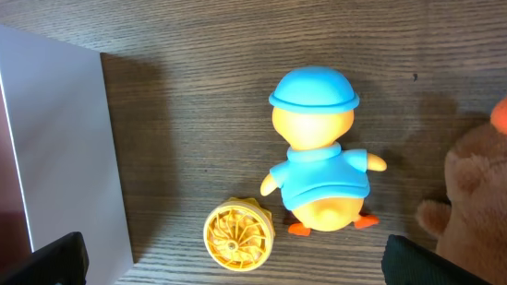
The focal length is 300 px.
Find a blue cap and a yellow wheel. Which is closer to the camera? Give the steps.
Blue cap: pixel (315, 91), depth ≈ 17.1 cm
Yellow wheel: pixel (238, 232), depth ≈ 21.2 cm
Comparison: 17.1 < 21.2
Closer: blue cap
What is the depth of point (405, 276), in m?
0.08
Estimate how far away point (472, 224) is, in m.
0.15
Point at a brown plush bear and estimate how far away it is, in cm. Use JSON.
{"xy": [483, 227], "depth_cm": 14.8}
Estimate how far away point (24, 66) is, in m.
0.18
